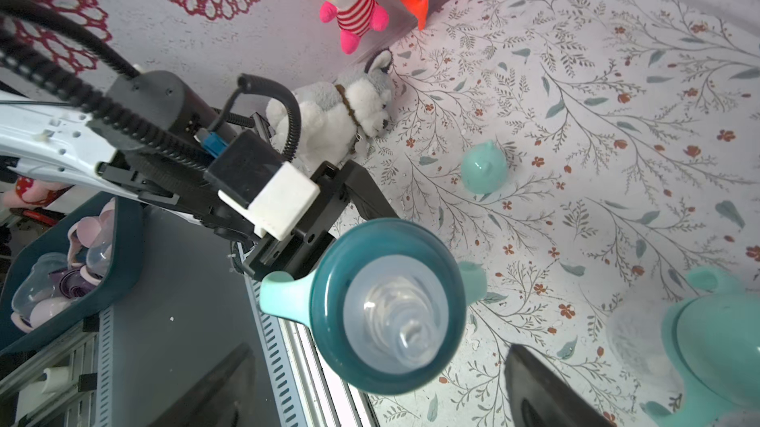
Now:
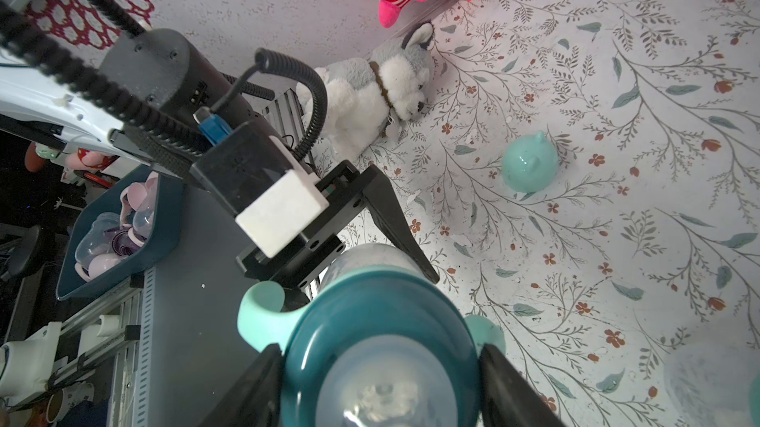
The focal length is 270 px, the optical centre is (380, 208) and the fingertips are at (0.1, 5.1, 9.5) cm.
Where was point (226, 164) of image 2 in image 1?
[233, 165]
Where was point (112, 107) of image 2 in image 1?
[127, 129]
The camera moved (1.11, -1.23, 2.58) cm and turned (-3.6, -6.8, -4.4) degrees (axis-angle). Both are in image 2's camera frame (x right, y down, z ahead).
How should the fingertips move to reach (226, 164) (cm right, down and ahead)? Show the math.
Same point in image 1: (233, 165)
Lens distortion: small
Without the rotation = (233, 165) rotated by (3.6, 6.8, 4.4) degrees = (275, 141)
Parallax in x = 275 - 226 = 49 px
Pixels from centre = 275 - 380 = -105 px
Depth = (focal length * move right - pixels from centre * move ahead) / parallax = (270 * 1.11 - (-105) * 2.58) / 49 = (299.7 - (-270.9)) / 49 = 570.6 / 49 = 11.6 cm
Right of the camera = (x - centre x) * depth / focal length = (226 - 380) * 11.6 / 270 = -6.6 cm
Down from the camera = (y - centre y) * depth / focal length = (164 - 208) * 11.6 / 270 = -1.9 cm
Offset = (right, down, depth) - fingertips = (-6.6, -1.9, 11.6) - (0.1, 5.1, 9.5) = (-6.7, -7.0, 2.1) cm
Between the fingers? no
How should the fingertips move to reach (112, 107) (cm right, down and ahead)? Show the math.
Same point in image 1: (127, 129)
Lens distortion: small
Without the rotation = (127, 129) rotated by (3.6, 6.8, 4.4) degrees = (184, 102)
Parallax in x = 184 - 112 = 72 px
Pixels from centre = 184 - 380 = -196 px
Depth = (focal length * move right - pixels from centre * move ahead) / parallax = (270 * 1.11 - (-196) * 2.58) / 72 = (299.7 - (-505.68)) / 72 = 805.38 / 72 = 11.2 cm
Right of the camera: about -11.2 cm
Down from the camera: about -3.9 cm
Offset = (right, down, depth) - fingertips = (-11.2, -3.9, 11.2) - (0.1, 5.1, 9.5) = (-11.3, -9.0, 1.7) cm
Between the fingers? no
